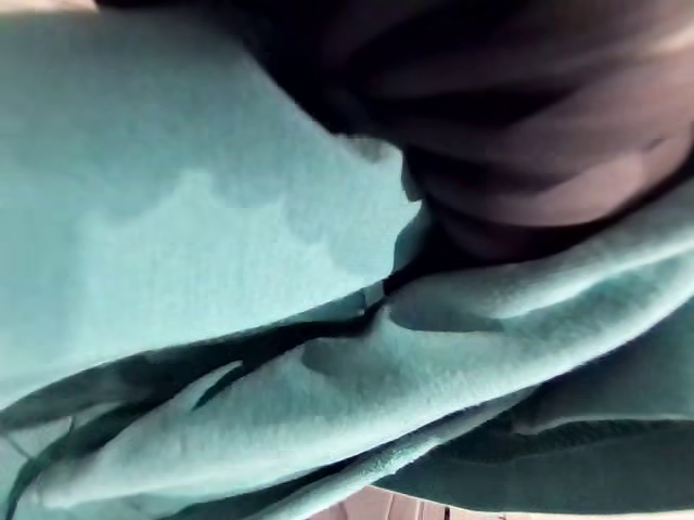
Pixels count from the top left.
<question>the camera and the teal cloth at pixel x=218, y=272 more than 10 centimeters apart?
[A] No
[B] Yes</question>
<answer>A</answer>
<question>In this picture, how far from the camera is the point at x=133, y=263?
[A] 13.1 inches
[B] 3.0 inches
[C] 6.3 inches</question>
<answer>B</answer>
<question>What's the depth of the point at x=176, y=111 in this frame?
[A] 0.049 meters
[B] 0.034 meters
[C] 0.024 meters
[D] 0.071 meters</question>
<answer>D</answer>
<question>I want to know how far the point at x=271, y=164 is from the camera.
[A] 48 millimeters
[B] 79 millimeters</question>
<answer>B</answer>
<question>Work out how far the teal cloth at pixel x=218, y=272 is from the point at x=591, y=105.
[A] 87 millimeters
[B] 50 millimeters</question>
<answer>A</answer>
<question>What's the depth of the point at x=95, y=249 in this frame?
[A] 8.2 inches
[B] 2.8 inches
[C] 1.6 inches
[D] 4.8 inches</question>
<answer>B</answer>
